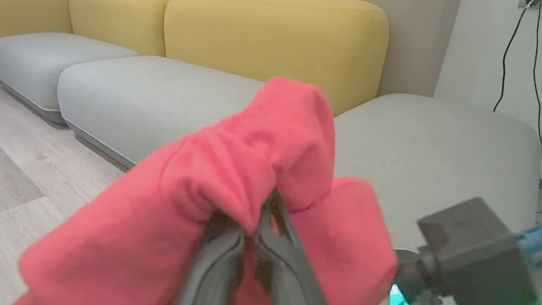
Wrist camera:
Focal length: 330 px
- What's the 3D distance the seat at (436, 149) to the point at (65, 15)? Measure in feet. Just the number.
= 8.6
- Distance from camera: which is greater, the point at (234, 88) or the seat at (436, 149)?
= point at (234, 88)
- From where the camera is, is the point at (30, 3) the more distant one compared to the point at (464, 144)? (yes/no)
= yes
